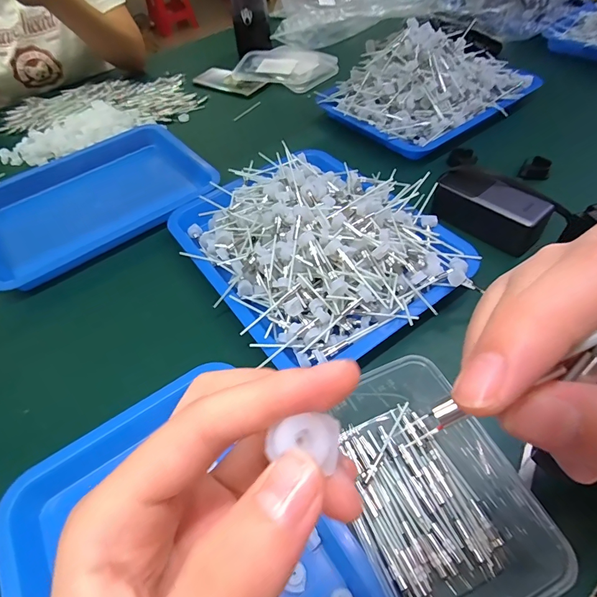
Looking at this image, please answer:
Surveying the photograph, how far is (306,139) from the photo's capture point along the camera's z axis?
69.9cm

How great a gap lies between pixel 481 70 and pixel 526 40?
0.303m

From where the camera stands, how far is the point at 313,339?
1.246 ft

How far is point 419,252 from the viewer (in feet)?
1.413

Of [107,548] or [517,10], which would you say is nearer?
[107,548]

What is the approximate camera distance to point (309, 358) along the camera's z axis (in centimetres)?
38.1

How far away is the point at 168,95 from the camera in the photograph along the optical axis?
2.692 feet

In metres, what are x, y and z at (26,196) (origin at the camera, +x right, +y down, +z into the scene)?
(-0.466, -0.175, 0.655)

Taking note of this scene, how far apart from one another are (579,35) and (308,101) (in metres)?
0.563

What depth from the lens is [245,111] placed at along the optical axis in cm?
75.2

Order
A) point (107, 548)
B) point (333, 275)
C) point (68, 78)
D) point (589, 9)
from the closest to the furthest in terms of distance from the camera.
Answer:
point (107, 548)
point (333, 275)
point (589, 9)
point (68, 78)

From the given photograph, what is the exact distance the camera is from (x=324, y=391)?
0.091 m

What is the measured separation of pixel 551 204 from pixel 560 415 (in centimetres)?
44.9

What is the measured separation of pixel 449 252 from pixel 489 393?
39.1cm

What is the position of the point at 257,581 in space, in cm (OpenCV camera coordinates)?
(-0.7, 5.1, 6.9)

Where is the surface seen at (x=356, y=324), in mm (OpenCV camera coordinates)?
(59, 27, 395)

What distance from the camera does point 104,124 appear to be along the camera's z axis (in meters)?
0.715

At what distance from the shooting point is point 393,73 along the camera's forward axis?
61.6cm

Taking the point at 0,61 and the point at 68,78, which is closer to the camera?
the point at 0,61

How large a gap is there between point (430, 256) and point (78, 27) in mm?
845

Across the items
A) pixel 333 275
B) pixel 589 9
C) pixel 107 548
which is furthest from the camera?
pixel 589 9

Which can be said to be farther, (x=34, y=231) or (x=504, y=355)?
(x=34, y=231)

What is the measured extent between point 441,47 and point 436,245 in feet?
1.212
